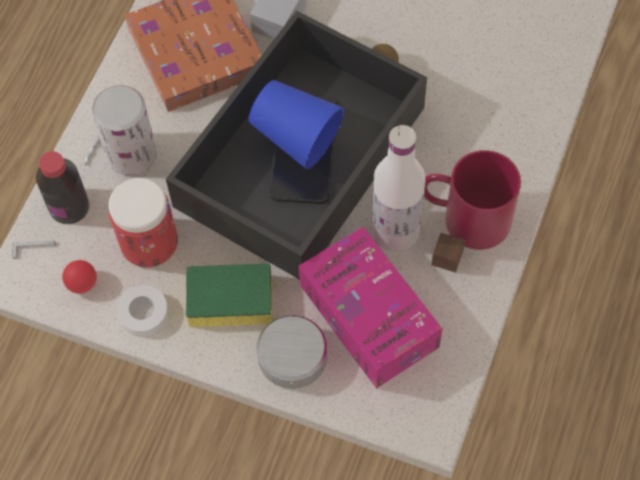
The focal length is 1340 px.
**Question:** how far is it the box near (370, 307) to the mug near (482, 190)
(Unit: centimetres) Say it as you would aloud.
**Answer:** Twenty-four centimetres

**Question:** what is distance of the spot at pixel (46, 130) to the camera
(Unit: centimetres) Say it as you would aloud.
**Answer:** Two hundred eighty-eight centimetres

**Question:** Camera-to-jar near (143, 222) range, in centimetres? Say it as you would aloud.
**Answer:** One hundred fifty-nine centimetres

